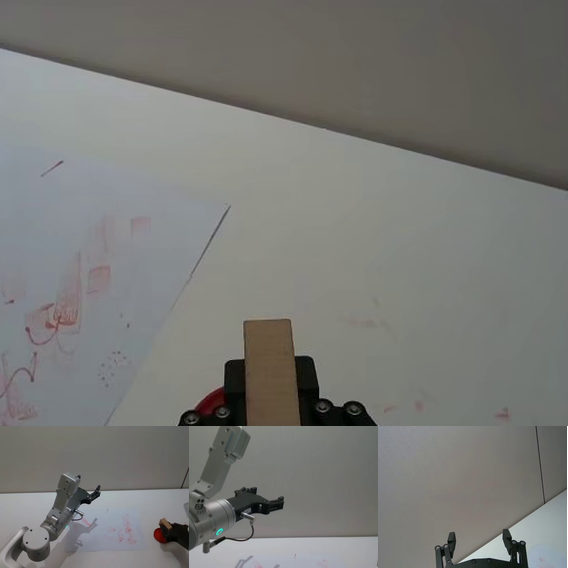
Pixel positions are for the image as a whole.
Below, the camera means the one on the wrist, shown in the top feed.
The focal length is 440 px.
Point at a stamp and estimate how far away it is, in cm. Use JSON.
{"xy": [270, 376], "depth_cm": 14.7}
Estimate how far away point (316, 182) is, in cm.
32.8
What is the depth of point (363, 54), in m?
0.34
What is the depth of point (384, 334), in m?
0.25
